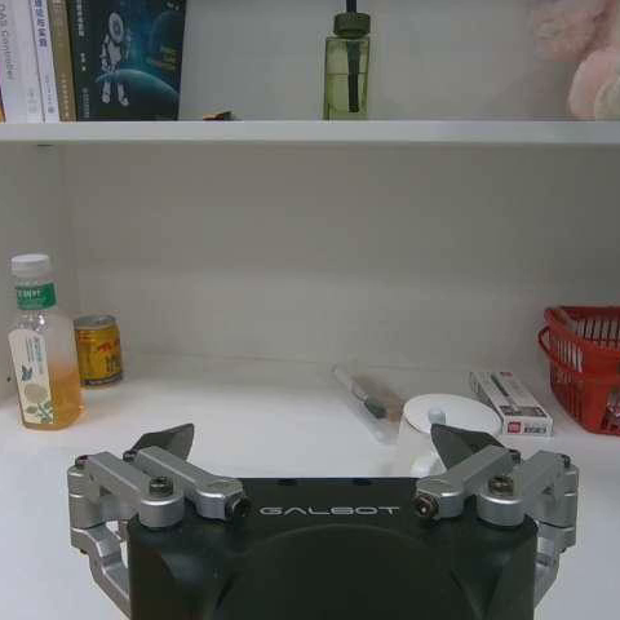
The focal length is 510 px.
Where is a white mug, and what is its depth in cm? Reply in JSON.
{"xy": [416, 459], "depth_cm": 42.6}
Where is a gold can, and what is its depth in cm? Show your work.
Pixel: (97, 330)
Edge pixels: (95, 316), (103, 385)
Size in the image = sqrt((103 - 95)^2 + (385 - 316)^2) = 69 px
Physical size ≈ 9.7 cm
Depth = focal length * physical size / size in the image = 510 * 9.7 / 69 = 71.7 cm
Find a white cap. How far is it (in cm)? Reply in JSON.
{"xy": [29, 265], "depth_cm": 55.7}
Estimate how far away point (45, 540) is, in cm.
41.5
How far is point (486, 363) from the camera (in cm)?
77.0
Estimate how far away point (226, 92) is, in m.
0.709
